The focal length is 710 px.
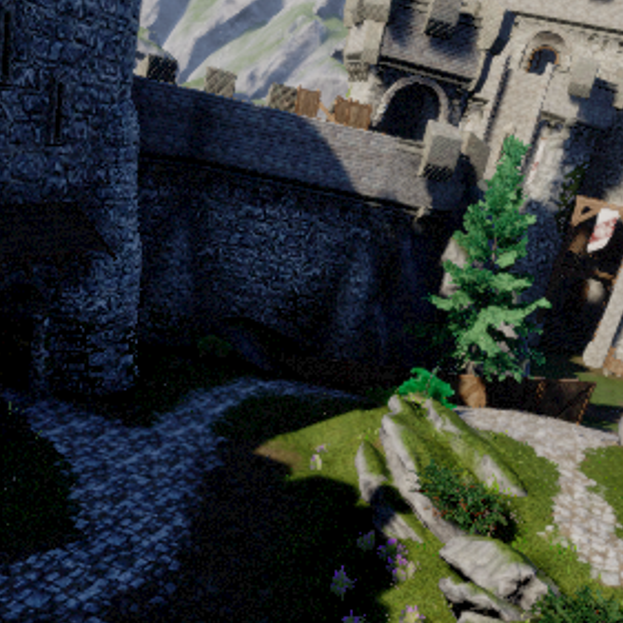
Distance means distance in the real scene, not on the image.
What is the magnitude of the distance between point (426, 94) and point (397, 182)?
953 centimetres

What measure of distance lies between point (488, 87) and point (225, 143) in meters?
24.2

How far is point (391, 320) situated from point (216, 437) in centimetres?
1226

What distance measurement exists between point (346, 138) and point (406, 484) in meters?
16.9

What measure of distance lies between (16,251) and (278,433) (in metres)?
10.4

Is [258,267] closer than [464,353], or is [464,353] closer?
[464,353]

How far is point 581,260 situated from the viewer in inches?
2029

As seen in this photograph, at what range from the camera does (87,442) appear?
70.3 ft

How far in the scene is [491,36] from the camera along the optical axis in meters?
34.7

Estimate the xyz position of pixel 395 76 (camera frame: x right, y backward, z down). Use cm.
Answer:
(400, -3547, -1091)

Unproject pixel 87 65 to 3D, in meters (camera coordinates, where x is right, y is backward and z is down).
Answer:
(-6.64, -22.16, -7.13)

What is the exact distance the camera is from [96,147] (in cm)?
2347

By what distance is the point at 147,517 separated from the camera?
59.2 ft

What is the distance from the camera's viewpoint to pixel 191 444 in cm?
2269

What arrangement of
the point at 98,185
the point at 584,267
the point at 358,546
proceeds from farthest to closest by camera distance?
the point at 584,267 → the point at 98,185 → the point at 358,546

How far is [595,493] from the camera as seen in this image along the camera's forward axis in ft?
65.7

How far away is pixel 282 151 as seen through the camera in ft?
102

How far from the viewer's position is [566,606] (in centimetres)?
1413

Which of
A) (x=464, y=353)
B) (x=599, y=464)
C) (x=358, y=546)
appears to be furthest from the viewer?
(x=464, y=353)

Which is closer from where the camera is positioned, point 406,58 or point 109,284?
point 109,284

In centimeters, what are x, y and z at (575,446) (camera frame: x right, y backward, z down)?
(897, -2370, 468)

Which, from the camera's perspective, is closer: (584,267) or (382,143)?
(382,143)

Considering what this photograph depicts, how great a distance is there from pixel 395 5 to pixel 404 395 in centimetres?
1875
